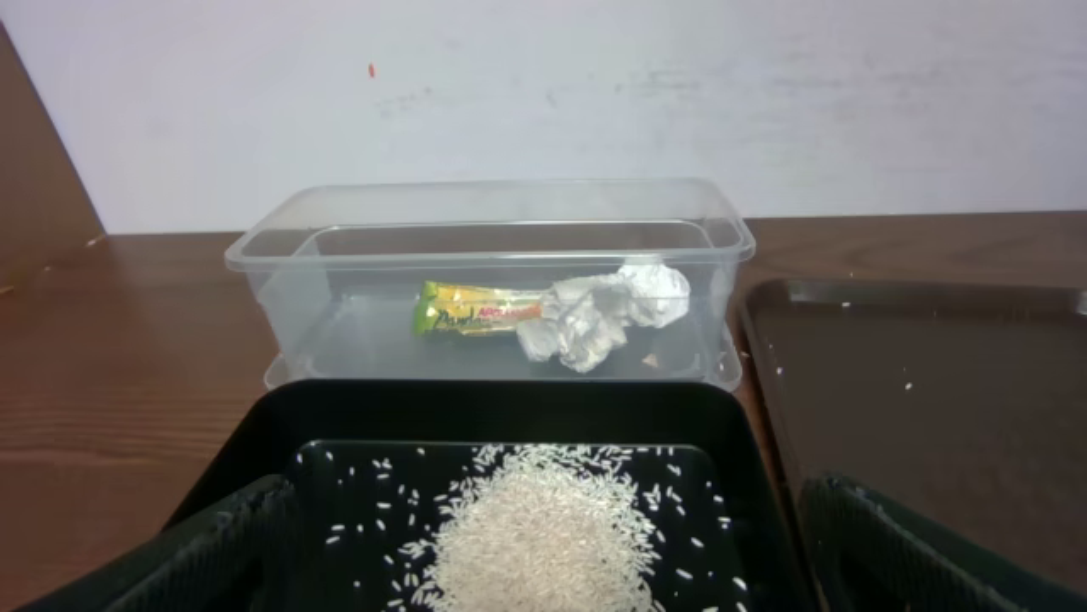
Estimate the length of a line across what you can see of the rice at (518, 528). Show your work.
Real size ≈ 10.8 cm
Opposite edges: (440, 528), (654, 528)
Size in the image = 654 - 440 = 214 px
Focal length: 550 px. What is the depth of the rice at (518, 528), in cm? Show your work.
Distance = focal length * real size / size in the image = 550 * 10.8 / 214 = 27.8 cm
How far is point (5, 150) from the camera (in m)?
0.54
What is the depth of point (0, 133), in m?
0.54
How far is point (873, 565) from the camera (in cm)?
7.0
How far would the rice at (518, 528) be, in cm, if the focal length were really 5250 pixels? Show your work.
Distance = focal length * real size / size in the image = 5250 * 10.8 / 214 = 265.0 cm
